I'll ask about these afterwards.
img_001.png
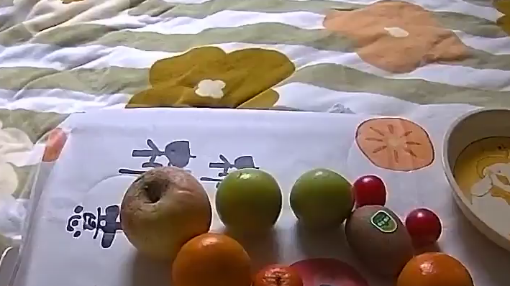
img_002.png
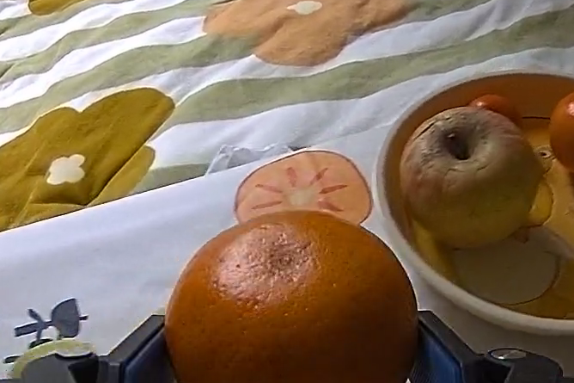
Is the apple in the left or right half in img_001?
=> left
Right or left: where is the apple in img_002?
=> right
